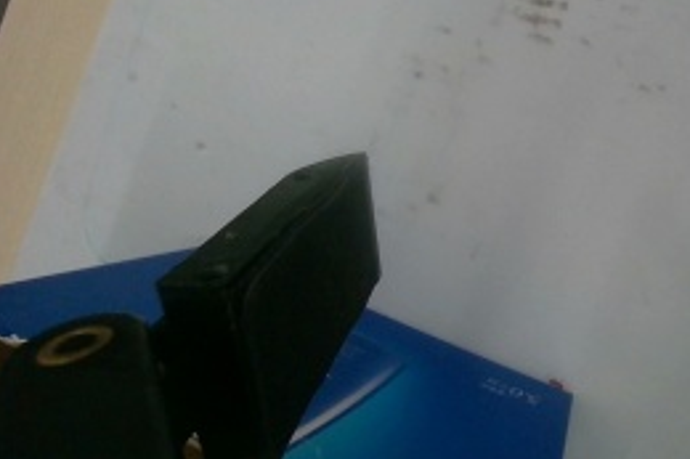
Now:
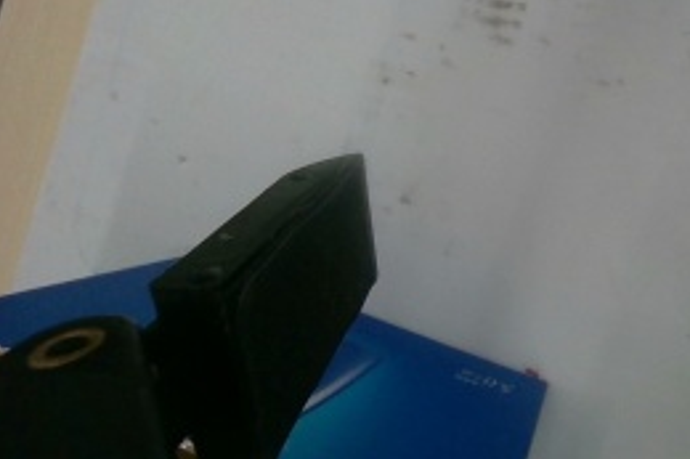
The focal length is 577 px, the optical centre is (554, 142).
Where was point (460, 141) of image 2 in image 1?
[492, 141]
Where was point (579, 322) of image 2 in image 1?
[608, 333]
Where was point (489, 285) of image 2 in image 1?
[516, 290]
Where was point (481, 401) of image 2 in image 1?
[510, 412]
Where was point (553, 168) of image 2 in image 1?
[588, 173]
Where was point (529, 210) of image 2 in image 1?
[561, 216]
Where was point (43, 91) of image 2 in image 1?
[58, 69]
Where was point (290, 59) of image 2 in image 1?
[319, 48]
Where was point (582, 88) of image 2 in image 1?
[622, 93]
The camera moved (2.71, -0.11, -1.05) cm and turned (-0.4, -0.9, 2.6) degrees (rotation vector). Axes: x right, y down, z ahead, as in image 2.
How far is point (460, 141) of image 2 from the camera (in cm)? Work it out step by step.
In image 1: (492, 141)
Lens distortion: small
With the camera's turn undone = (492, 141) rotated by (0.4, 0.9, -2.6) degrees = (501, 140)
Disparity in x = 501 - 460 = 41 px
Pixels from centre = 501 - 554 = -53 px
Depth = (focal length × move right - pixels from centre × move ahead) / disparity = (577 × 2.71 - (-53) × (-1.05)) / 41 = (1563.67 - 55.65) / 41 = 1508.02 / 41 = 36.8 cm
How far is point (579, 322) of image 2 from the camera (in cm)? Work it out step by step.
In image 1: (608, 333)
Lens distortion: small
With the camera's turn undone = (608, 333) rotated by (0.4, 0.9, -2.6) degrees = (626, 326)
Disparity in x = 626 - 579 = 47 px
Pixels from centre = 626 - 554 = 72 px
Depth = (focal length × move right - pixels from centre × move ahead) / disparity = (577 × 2.71 - 72 × (-1.05)) / 47 = (1563.67 - (-75.6)) / 47 = 1639.27 / 47 = 34.9 cm
